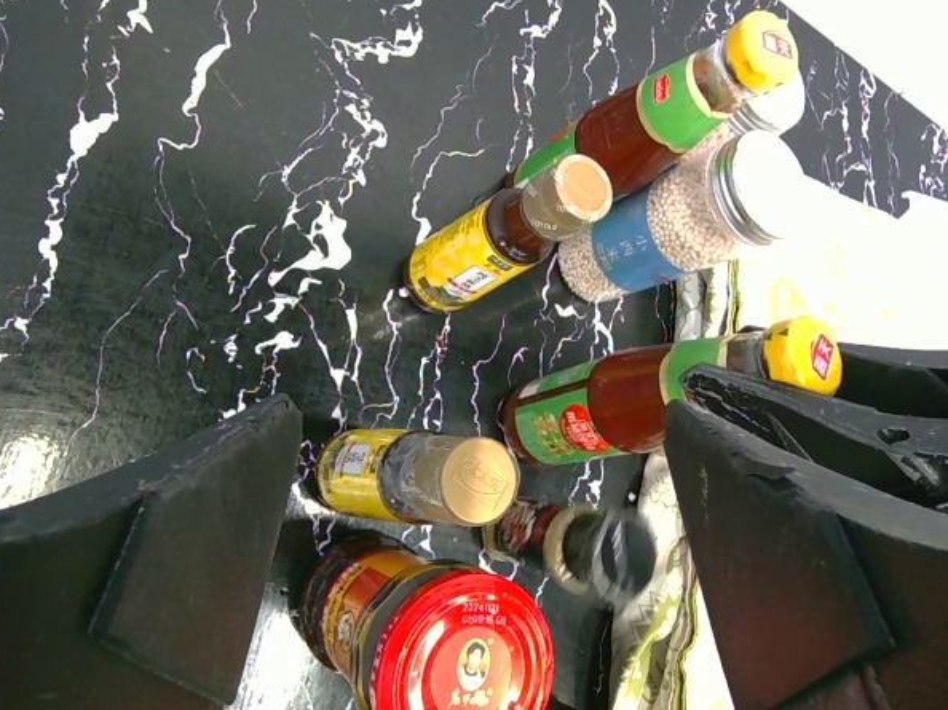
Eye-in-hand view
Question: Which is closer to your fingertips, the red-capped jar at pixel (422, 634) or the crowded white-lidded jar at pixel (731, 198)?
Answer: the red-capped jar

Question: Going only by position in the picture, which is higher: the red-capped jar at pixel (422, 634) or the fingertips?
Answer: the fingertips

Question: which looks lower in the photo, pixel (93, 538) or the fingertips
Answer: pixel (93, 538)

